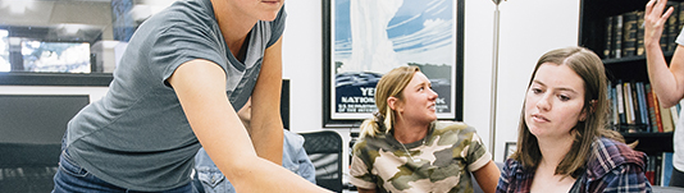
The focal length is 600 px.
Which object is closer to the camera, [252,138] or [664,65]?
[252,138]

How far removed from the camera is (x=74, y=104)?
2.37m

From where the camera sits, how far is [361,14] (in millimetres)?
3320

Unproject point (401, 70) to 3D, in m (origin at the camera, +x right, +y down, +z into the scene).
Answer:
(0.22, -0.10, 2.26)

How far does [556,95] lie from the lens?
5.22 feet

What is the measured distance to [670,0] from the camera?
117 inches

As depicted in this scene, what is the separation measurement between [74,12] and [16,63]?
0.36 m

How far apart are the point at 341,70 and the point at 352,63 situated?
0.08 meters

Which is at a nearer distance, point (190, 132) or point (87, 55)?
point (190, 132)

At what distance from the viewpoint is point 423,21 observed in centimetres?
349

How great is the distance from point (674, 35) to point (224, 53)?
2.46 metres

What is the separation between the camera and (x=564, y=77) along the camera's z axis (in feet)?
5.21

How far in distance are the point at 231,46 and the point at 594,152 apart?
36.9 inches

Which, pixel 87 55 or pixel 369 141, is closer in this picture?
pixel 369 141

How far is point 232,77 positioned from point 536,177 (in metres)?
0.90

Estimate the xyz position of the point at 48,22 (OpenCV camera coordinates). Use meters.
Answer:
(-1.40, -0.35, 2.69)

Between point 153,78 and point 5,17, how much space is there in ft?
6.68

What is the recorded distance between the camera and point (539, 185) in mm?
1587

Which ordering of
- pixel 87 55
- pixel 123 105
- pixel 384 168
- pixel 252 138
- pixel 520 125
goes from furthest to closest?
pixel 87 55 → pixel 384 168 → pixel 520 125 → pixel 252 138 → pixel 123 105

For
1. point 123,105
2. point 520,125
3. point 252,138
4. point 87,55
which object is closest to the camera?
point 123,105

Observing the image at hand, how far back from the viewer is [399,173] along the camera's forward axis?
211 cm

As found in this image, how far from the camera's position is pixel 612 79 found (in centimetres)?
312

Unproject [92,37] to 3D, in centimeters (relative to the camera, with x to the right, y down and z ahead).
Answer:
(-121, -29, 279)
